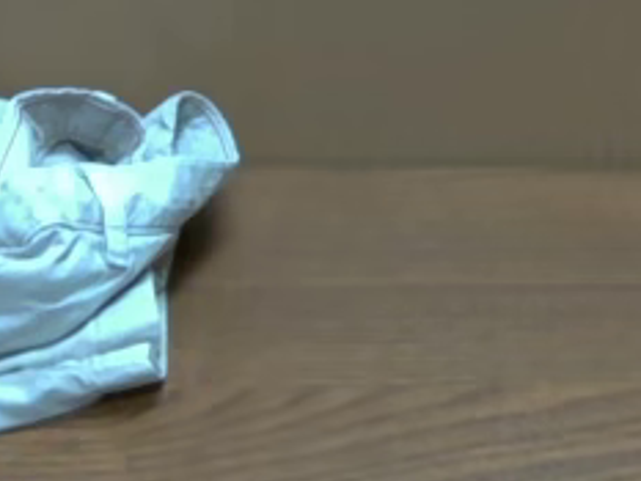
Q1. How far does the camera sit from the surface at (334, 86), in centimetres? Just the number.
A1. 60.6

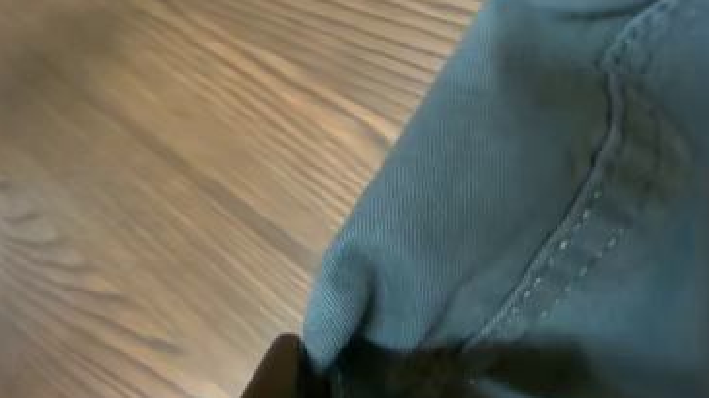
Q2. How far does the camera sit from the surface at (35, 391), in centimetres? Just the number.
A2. 39.9

